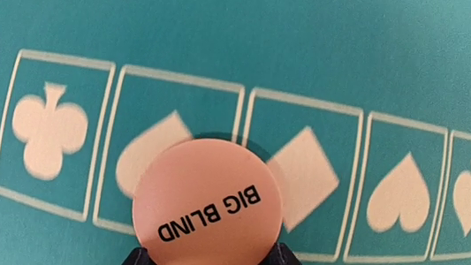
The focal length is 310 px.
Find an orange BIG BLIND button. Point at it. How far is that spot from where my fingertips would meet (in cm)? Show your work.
Where the fingertips would meet: pixel (210, 261), depth: about 9.4 cm
Orange BIG BLIND button: pixel (208, 210), depth: about 9.0 cm
Forward = object depth - fingertip depth = 9.0 - 9.4 = -0.4 cm
Right of the fingertips: about 0.0 cm
Down from the fingertips: about -2.0 cm
Straight-line distance = sqrt(forward^2 + right^2 + down^2) = sqrt((-0.4)^2 + 0.0^2 + (-2.0)^2) = 2.0 cm
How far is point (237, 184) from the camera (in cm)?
9.1
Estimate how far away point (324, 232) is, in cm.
9.6
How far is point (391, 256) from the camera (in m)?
0.094
